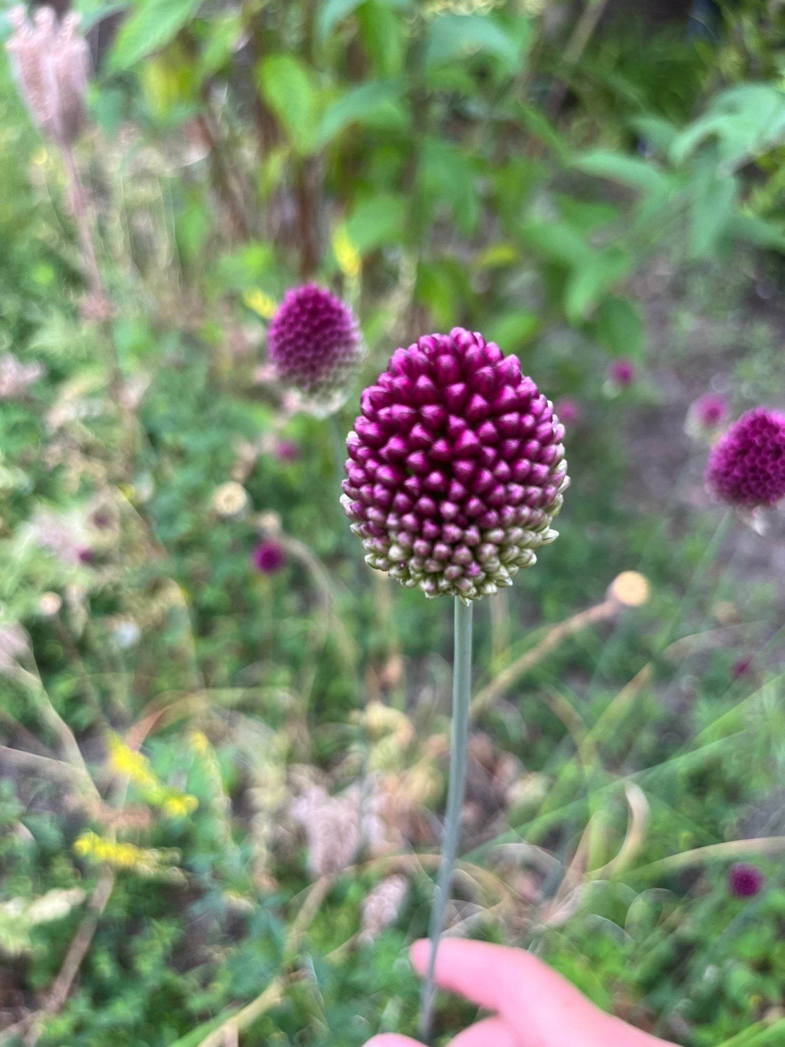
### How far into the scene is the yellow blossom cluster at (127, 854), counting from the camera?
around 398 mm

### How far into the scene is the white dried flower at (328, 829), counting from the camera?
around 450 mm

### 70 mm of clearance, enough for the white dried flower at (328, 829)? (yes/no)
yes

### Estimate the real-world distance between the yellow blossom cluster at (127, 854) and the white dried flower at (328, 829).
around 104 mm

